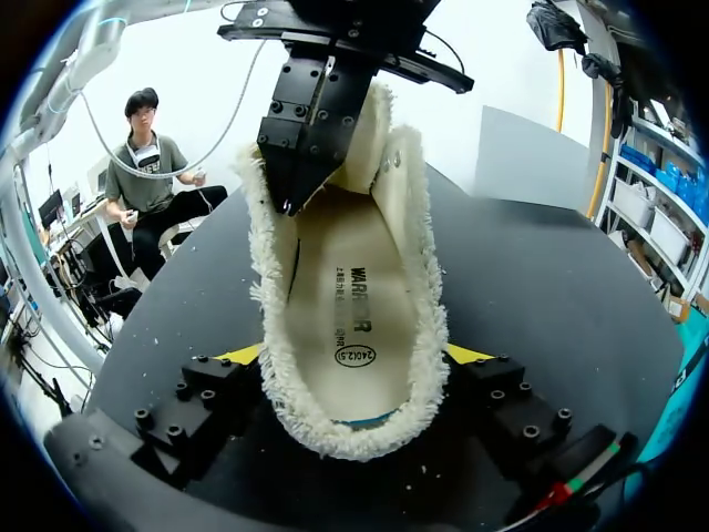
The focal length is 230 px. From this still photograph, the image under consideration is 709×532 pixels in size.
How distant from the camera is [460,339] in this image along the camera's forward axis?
0.124 m

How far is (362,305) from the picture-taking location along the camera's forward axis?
12.0 cm

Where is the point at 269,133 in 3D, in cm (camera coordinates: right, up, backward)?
(-4.0, 6.1, -9.2)

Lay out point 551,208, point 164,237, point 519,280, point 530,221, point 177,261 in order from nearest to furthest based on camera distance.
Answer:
point 519,280 → point 177,261 → point 530,221 → point 551,208 → point 164,237

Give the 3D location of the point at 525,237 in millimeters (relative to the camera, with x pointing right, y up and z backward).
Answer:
(197, 31, -218)

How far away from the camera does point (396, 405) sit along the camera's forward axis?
0.237 feet

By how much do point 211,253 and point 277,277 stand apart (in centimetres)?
16.3

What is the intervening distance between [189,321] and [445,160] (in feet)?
1.437

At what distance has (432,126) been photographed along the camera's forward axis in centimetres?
40.5

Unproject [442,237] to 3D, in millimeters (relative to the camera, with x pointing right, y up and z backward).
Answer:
(84, 26, -215)

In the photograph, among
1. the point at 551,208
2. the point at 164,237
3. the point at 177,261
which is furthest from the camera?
the point at 164,237

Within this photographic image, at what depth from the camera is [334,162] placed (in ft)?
0.331

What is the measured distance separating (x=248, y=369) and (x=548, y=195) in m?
0.478

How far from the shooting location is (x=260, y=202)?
9.2 centimetres

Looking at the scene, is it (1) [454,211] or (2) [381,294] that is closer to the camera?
(2) [381,294]

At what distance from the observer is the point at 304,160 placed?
0.100 m

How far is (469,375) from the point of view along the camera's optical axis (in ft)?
0.218

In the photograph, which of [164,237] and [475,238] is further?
[164,237]

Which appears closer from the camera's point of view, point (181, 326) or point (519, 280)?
point (181, 326)

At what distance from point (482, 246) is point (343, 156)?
0.550 feet

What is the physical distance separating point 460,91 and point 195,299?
224mm

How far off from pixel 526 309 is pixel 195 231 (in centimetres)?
35.9

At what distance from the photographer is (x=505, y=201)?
0.303 meters
